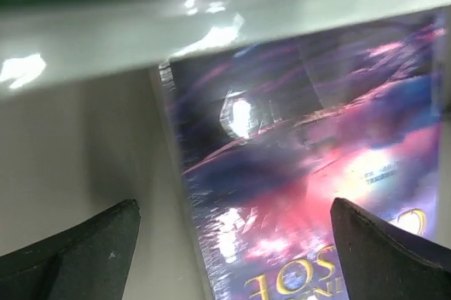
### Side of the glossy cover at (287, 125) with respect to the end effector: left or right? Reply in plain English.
Aligning the TCP with the glossy cover at (287, 125) requires a shift to the right.

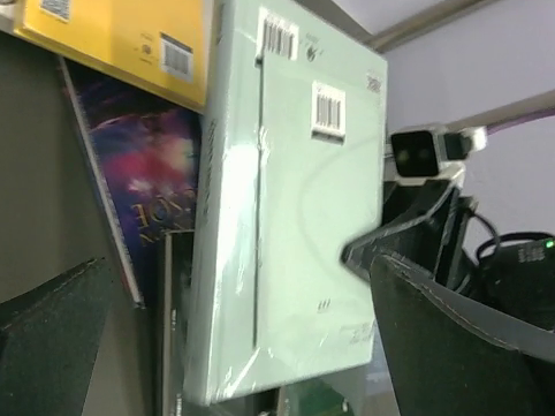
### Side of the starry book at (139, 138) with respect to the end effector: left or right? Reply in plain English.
Aligning the TCP with the starry book at (139, 138) requires a shift to the left.

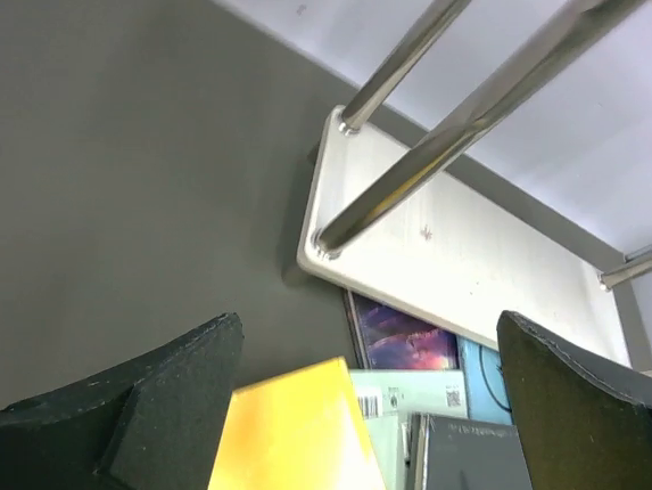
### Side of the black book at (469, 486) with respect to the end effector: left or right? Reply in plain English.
Aligning the TCP with the black book at (469, 486) requires a shift to the right.

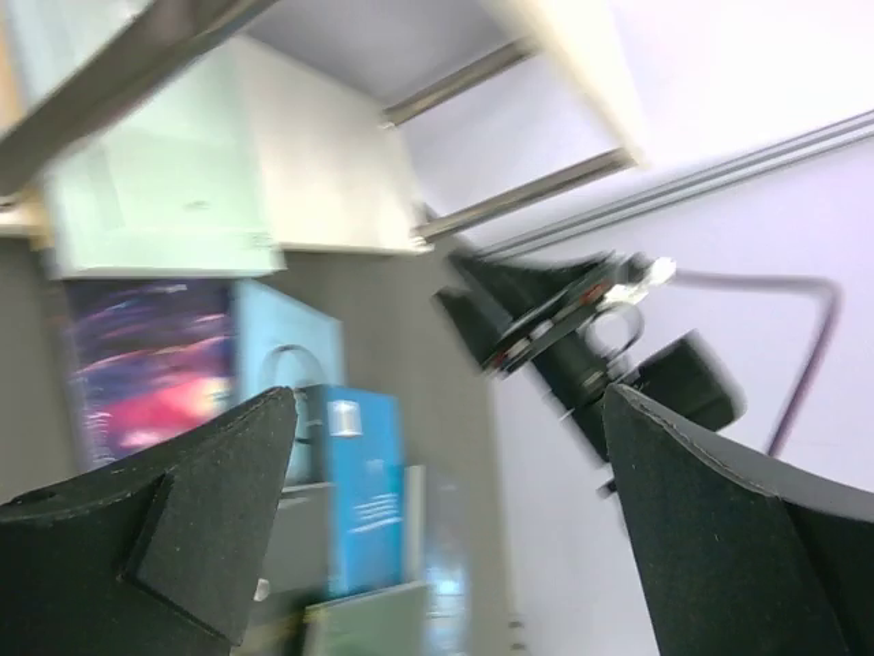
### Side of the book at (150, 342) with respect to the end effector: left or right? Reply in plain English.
Aligning the TCP with the book at (150, 342) requires a shift to the left.

